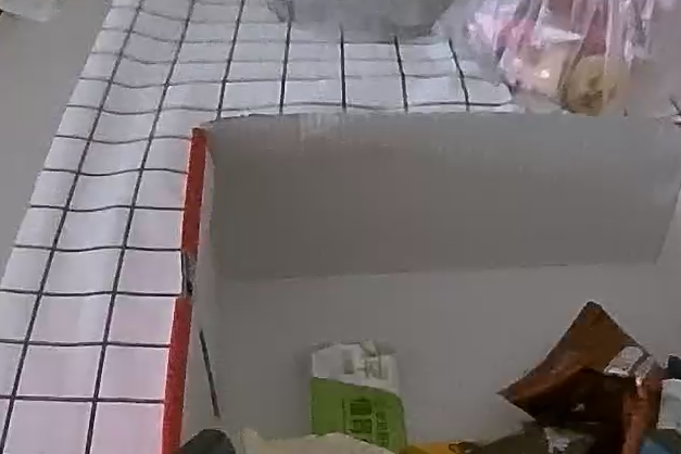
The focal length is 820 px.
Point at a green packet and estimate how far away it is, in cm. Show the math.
Location: (354, 380)
Opposite edges: (310, 400), (400, 396)
Apparent size = sqrt((400 - 310)^2 + (400 - 396)^2) = 90 px
Actual size: about 4.4 cm
Distance from the camera = focal length * actual size / apparent size = 820 * 4.4 / 90 = 40.1 cm
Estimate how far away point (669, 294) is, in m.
0.488
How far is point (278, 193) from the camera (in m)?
0.429
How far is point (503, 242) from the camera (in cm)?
47.9
